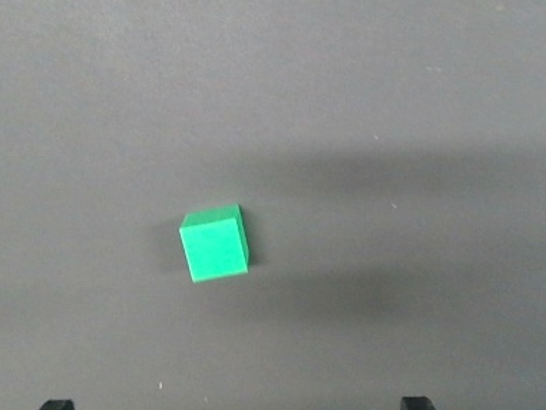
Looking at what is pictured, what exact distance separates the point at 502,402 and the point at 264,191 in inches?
9.51

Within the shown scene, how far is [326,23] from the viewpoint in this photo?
339 millimetres

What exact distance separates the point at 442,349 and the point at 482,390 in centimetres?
4.9

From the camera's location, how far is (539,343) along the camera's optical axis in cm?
39.7

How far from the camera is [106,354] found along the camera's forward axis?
39.7cm

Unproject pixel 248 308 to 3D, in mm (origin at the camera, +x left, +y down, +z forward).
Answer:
(17, 73, 389)

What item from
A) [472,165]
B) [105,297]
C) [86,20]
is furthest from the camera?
[105,297]

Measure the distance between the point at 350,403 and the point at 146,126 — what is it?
0.812 feet

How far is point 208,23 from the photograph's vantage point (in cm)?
33.8

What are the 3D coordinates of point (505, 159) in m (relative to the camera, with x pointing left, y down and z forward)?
(-0.151, -0.029, 0.361)

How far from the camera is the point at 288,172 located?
0.363 meters

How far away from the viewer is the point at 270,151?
360 mm

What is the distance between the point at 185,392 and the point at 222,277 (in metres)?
0.096

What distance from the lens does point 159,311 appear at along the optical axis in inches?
15.31

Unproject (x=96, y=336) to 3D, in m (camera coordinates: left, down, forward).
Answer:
(0.126, 0.094, 0.394)

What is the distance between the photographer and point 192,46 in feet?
1.122

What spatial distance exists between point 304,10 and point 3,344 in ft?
1.015

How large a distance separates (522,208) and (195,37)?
23.9 centimetres

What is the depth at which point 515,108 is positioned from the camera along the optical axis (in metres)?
0.353

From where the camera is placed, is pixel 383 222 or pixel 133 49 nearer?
pixel 133 49

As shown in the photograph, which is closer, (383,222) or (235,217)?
(235,217)

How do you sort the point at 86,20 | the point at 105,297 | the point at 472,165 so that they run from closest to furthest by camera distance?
the point at 86,20
the point at 472,165
the point at 105,297

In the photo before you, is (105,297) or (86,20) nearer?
(86,20)
